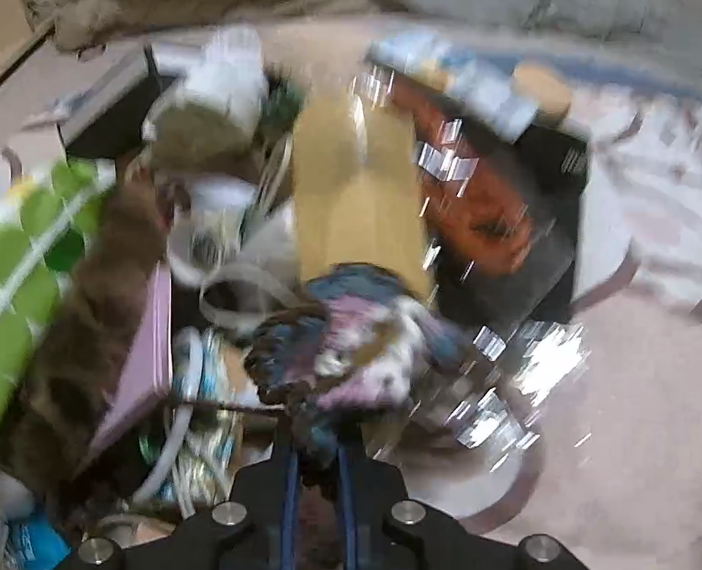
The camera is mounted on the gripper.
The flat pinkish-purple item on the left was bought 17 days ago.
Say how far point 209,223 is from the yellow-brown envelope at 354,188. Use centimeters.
approximately 7 cm
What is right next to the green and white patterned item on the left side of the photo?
A brown furry item
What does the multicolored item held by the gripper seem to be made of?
It seems to be made of soft knitted or woven fabric.
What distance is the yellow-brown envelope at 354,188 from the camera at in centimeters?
approximately 18 cm
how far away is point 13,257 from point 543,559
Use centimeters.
approximately 19 cm
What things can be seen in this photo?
There is a black gripper holding a multicolored cloth item, a tan packet, a green and white patterned item, a brown furry item, a flat pinkish-purple item, a dark item with an orange picture, some shiny clear plastic and other clutter on a pale patterned fabric.
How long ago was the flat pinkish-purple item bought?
17 days ago
